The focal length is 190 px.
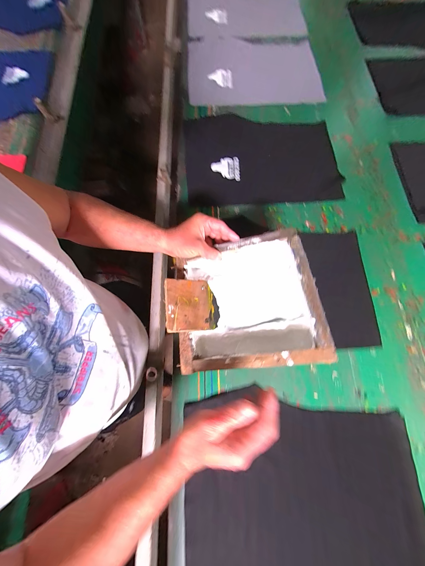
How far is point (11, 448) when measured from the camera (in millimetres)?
178

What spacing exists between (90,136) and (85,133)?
35 millimetres

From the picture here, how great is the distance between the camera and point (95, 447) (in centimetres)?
113.0

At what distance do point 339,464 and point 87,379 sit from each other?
50.2cm

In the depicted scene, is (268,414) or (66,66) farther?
(66,66)

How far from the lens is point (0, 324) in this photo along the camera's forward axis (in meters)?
0.189

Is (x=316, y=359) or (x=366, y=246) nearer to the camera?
(x=316, y=359)

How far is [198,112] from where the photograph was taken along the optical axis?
2.132ft

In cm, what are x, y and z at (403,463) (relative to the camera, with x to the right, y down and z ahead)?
(38.8, 36.7, 38.7)

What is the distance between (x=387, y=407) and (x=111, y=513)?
0.552 m

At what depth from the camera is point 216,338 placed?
385mm

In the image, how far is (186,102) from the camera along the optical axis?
63.7cm

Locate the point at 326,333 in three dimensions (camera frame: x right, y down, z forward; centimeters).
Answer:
(17.8, 7.9, 29.9)

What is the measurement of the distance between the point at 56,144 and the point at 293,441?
112.0 cm

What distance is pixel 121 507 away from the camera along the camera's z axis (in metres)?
0.243

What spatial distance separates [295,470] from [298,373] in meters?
0.178

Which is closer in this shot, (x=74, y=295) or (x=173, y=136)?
(x=74, y=295)

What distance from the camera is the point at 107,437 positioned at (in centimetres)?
116.2

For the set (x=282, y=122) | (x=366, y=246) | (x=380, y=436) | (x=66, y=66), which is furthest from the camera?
(x=66, y=66)

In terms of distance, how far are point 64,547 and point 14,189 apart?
0.437 meters

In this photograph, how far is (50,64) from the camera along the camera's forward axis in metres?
0.769

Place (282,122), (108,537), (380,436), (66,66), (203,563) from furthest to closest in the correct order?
(66,66)
(282,122)
(380,436)
(203,563)
(108,537)

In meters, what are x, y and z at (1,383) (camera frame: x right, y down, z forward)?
(-0.198, 0.095, 0.179)
